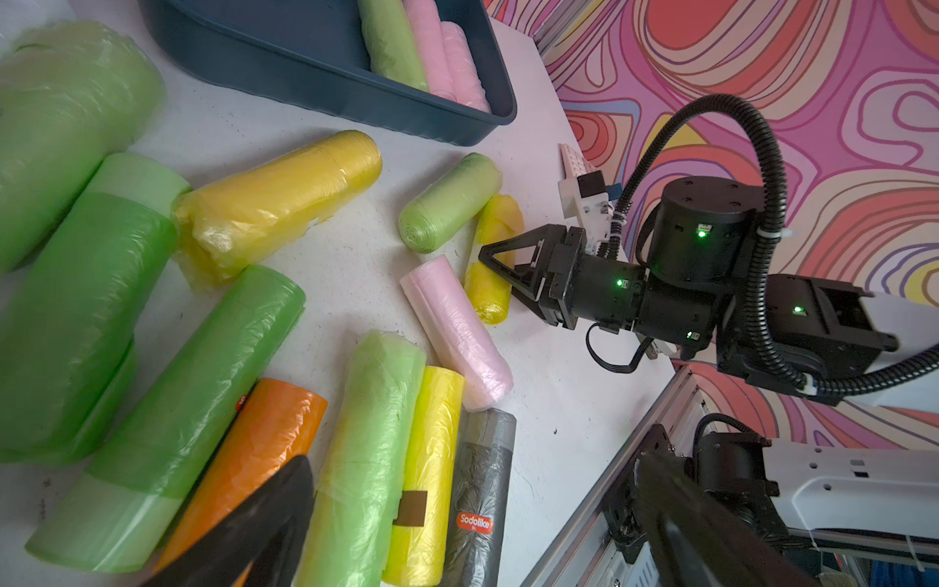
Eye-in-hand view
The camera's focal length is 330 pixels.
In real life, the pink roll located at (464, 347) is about 5.0 in long.
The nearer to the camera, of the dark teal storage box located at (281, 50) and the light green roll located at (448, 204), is the dark teal storage box.
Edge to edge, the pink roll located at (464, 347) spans 1.9 in.
